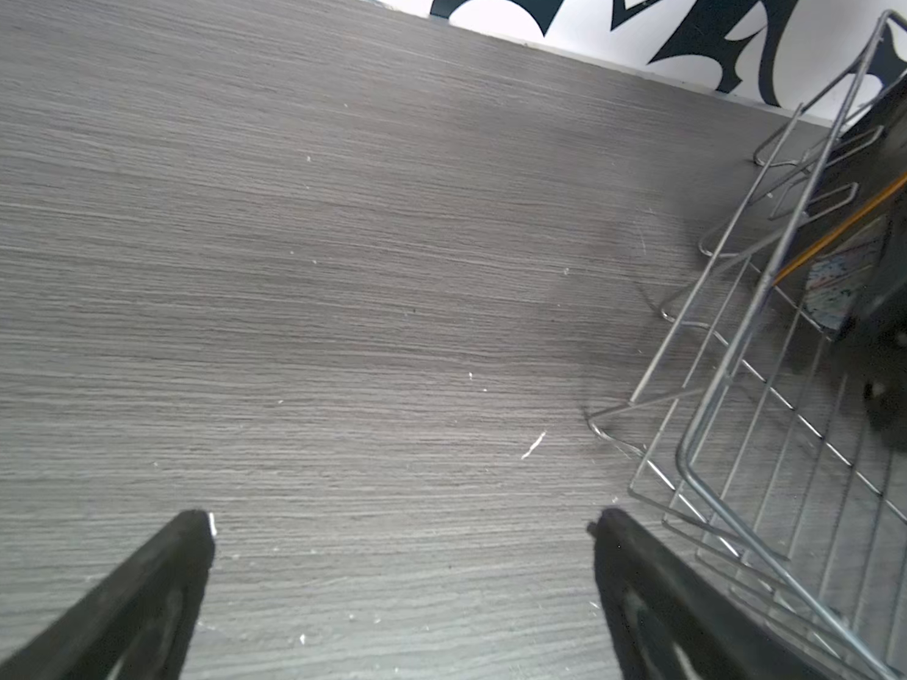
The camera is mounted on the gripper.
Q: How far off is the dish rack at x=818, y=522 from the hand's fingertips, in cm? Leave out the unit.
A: 36.6
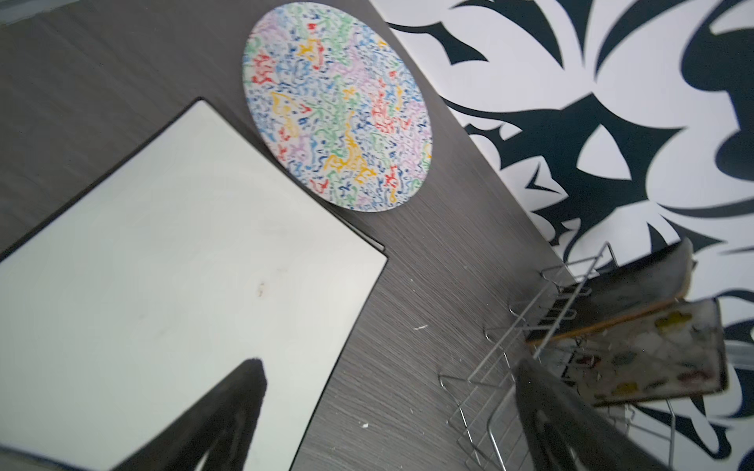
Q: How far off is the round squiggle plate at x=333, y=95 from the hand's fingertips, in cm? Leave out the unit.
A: 31.0
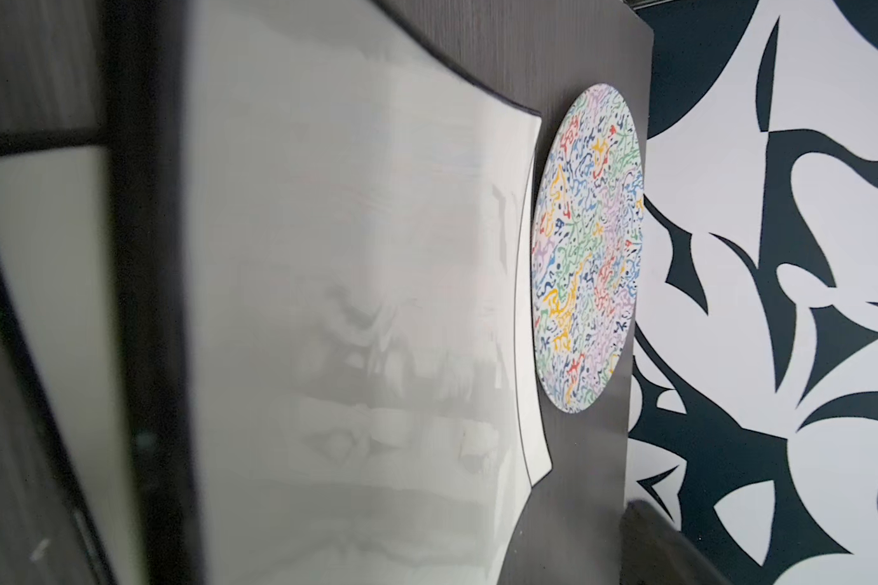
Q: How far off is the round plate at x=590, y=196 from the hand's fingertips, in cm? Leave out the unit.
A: 30.2
